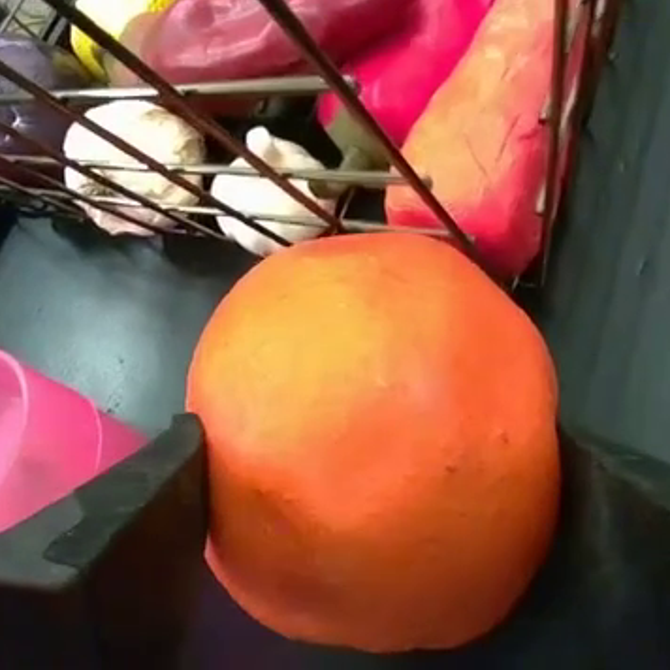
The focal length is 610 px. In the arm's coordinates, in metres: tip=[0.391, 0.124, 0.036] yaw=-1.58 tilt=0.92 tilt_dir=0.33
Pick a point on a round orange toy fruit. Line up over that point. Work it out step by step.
Round orange toy fruit: pixel (375, 439)
Where the gripper would land: (381, 443)
Error right in the image ≈ 0.006 m
Error up in the image ≈ -0.007 m
Image right, in the arm's axes = (cos(yaw), sin(yaw)) = (cos(-1.58), sin(-1.58)) = (-0.009, -1.000)
Image up, in the arm's axes = (-sin(yaw), cos(yaw)) = (1.000, -0.009)
Move = error right · image right + error up · image up = 0.006 · (-0.009, -1.000) + (-0.007) · (1.000, -0.009) = (-0.007, -0.006) m
Goal = tip + move = (0.391, 0.124) + (-0.007, -0.006) = (0.384, 0.118) m
Distance to move = √((-0.007)² + (-0.006)²) = 0.009 m
Lined up already (within 0.02 m)? 0.009 < 0.02, so yes
